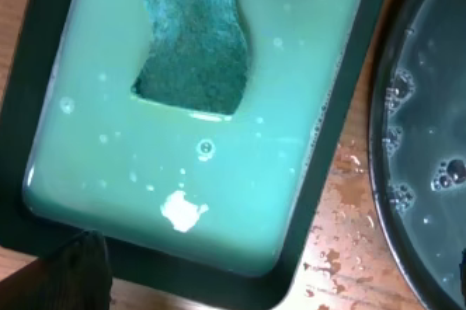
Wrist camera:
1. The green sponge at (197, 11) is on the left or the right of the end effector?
left
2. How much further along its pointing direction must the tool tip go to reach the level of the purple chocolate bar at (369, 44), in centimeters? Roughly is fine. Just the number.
Not in frame
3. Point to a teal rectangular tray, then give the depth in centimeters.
(17, 138), 27 cm
